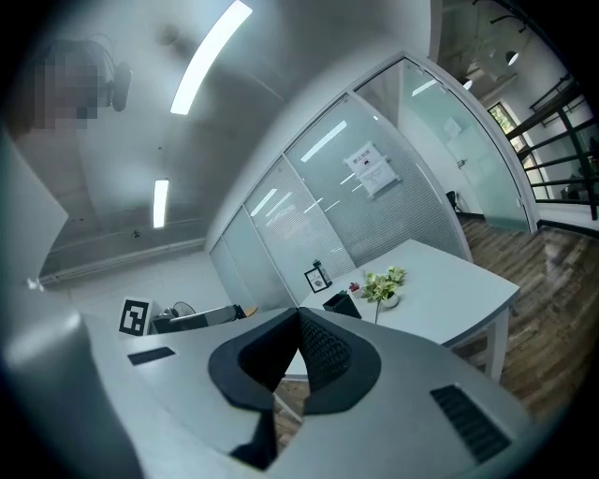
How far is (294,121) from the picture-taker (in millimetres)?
1575

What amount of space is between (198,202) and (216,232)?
0.938m

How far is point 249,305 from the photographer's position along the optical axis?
281.8 cm

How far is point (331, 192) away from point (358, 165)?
0.406m

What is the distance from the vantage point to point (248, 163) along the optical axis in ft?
7.014

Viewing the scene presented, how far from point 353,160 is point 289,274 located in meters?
1.683

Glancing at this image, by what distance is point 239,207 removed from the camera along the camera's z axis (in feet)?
7.880

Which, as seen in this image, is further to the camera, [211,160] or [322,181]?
[211,160]

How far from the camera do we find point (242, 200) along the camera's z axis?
7.604 feet

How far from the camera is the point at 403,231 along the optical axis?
3.866 feet

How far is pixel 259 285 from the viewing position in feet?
8.109

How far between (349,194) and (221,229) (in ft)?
8.924

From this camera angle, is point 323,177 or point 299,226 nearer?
point 323,177

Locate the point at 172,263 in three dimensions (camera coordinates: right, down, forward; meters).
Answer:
(-3.299, 0.636, 2.915)

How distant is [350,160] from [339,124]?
46.3cm

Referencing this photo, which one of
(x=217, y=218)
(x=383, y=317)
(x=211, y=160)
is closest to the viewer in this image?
(x=383, y=317)

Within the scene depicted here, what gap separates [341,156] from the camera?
4.494ft

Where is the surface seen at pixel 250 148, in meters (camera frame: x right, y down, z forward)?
(-0.830, -1.526, 2.068)

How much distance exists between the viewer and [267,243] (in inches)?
86.12

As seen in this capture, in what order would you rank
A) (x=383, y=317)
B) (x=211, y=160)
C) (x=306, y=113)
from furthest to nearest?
1. (x=211, y=160)
2. (x=306, y=113)
3. (x=383, y=317)

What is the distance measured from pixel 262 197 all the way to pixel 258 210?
0.723 feet

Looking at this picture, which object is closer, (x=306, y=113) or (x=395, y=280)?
(x=395, y=280)

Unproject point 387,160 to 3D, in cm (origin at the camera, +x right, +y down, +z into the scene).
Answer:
(84.1, -75.7, 113.3)
